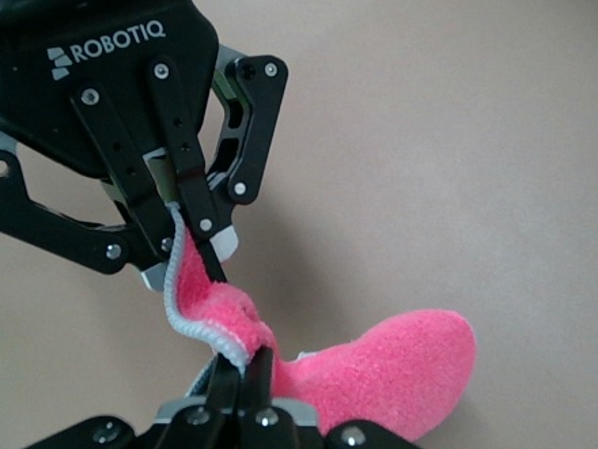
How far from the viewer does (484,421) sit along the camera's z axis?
0.445 metres

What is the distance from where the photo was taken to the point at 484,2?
0.533m

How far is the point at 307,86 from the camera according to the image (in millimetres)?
566

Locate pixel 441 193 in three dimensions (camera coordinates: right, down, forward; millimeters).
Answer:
(134, -30, 500)

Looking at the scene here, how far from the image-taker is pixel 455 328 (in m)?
0.313

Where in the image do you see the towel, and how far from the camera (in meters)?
[381,376], 0.278 meters

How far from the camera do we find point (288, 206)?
1.767ft

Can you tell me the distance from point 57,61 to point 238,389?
0.401 feet

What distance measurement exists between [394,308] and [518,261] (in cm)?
11.5

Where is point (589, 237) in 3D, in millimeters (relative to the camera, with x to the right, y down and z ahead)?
(248, 10, 456)

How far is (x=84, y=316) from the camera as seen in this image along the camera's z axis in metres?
0.572

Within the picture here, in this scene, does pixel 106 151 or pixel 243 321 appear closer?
pixel 243 321

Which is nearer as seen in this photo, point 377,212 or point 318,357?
point 318,357

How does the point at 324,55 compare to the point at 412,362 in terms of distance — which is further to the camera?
the point at 324,55

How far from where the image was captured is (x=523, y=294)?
0.460 metres

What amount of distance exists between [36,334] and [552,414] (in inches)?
20.39

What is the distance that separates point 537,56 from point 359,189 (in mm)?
216

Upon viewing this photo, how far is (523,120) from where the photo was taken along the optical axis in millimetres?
495
